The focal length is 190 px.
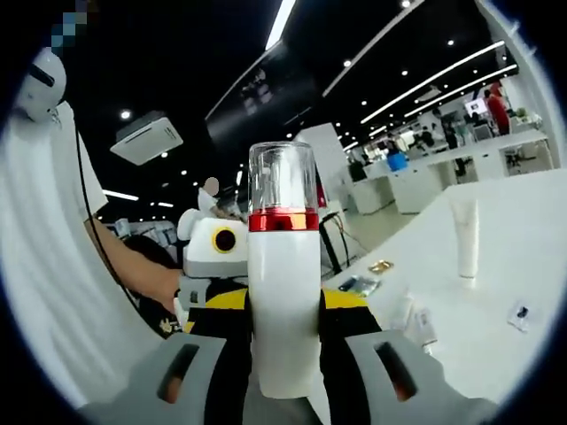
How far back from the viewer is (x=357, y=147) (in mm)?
4867

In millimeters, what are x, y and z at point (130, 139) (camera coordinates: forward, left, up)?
(1747, 2074, 938)

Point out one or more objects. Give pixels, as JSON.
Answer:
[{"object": "upright tube", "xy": [467, 235]}]

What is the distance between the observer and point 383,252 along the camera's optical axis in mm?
560

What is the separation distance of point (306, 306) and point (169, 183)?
17.516 feet

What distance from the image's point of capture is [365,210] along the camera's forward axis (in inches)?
146.03

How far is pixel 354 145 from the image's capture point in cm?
487.7

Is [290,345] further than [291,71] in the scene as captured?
No

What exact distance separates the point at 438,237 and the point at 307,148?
59.2cm

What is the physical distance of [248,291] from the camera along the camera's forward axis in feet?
0.329

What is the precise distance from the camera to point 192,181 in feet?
15.902

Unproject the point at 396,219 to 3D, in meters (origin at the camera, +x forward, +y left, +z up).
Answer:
(2.701, -1.836, -0.165)

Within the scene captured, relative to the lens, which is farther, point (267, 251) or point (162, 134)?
point (162, 134)

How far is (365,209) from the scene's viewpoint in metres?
3.702

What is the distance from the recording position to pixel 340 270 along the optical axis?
0.870 m

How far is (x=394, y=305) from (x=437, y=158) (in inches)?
113.31

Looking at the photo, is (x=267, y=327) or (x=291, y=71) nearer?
(x=267, y=327)
